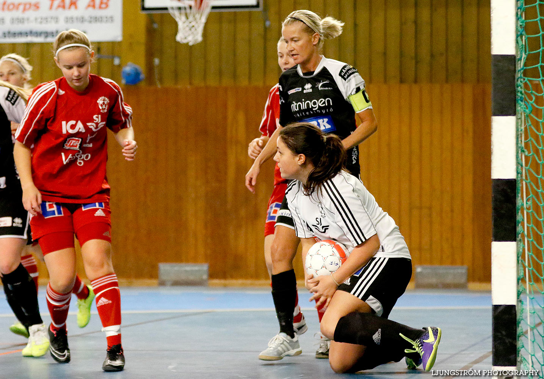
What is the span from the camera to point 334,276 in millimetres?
5965

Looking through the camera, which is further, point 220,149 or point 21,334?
point 220,149

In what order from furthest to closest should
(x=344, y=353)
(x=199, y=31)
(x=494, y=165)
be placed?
(x=199, y=31)
(x=344, y=353)
(x=494, y=165)

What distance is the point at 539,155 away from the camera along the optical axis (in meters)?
15.6

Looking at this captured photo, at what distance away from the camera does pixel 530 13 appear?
1666 cm

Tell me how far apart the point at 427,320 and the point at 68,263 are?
14.0 ft

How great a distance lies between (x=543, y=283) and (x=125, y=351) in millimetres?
2742

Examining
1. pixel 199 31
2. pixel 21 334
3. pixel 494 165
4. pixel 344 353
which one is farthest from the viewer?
pixel 199 31

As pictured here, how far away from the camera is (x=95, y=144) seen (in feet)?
23.0

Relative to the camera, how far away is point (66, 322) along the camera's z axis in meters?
10.1

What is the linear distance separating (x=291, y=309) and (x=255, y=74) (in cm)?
1074

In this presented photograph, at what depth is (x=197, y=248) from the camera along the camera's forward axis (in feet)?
55.1

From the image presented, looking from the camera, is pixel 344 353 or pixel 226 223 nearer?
pixel 344 353

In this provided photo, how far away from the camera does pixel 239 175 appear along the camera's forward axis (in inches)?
659

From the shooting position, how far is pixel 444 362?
22.1 feet

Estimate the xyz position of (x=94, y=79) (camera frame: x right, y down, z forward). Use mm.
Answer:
(-980, -607, 7051)

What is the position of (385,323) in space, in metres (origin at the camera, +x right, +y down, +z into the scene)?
(0.53, 0.63, 5.97)

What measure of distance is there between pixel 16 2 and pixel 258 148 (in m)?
11.2

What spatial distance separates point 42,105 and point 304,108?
4.71 ft

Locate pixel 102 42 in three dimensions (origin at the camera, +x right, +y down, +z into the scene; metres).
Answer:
(-2.36, -2.06, 17.87)

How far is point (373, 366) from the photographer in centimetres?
633

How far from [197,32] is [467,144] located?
3735 millimetres

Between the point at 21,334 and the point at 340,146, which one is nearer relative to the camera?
the point at 340,146
